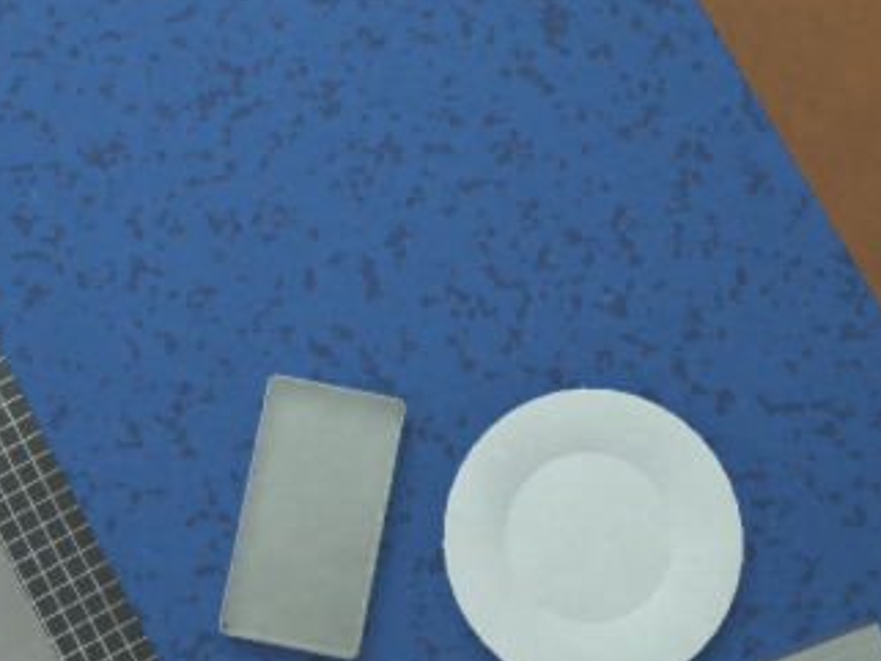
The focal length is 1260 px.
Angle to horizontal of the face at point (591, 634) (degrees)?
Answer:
21
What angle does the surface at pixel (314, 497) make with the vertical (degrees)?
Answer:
90
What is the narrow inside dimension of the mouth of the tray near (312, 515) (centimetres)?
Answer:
8.2
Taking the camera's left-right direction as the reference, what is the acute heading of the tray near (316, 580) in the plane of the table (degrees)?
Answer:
79
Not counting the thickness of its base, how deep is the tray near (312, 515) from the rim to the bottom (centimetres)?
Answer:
1.4
